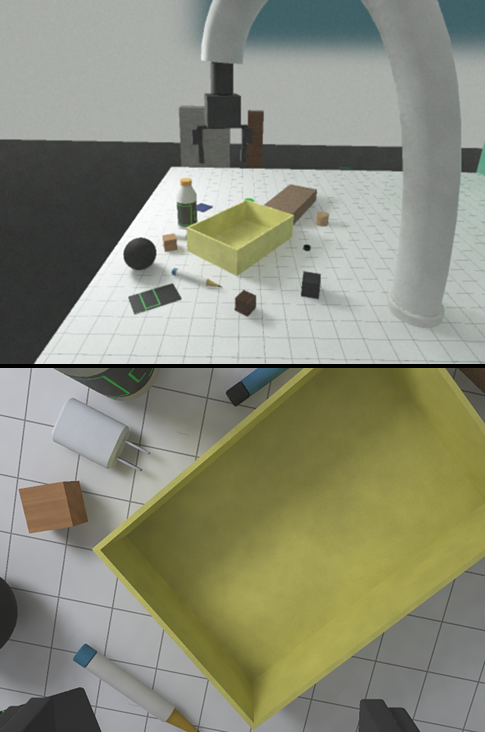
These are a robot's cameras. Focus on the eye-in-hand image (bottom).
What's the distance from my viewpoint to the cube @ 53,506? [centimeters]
Looks like 29.1 cm.
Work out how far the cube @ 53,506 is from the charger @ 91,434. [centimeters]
About 5.3 cm.
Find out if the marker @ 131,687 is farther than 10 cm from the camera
Yes
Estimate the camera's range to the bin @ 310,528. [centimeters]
The camera is 31.9 cm from the bin @ 310,528.
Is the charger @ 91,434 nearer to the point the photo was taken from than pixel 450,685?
Yes
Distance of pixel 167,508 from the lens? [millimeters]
Close to 317 mm.
